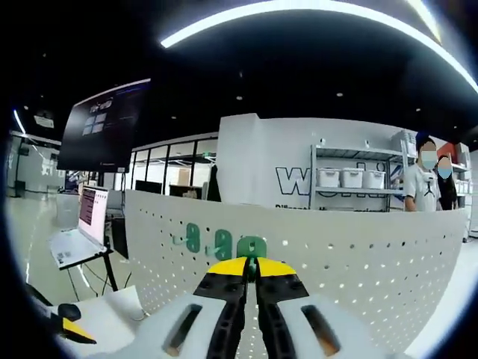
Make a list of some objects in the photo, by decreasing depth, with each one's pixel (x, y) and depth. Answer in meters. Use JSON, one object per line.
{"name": "large black monitor", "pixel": [150, 187], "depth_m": 2.354}
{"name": "white storage bin", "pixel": [326, 177], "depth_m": 1.874}
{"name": "grey metal shelf", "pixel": [370, 154], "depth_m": 1.840}
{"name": "white storage bin", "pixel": [349, 177], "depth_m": 1.734}
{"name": "white storage bin", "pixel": [372, 179], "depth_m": 1.625}

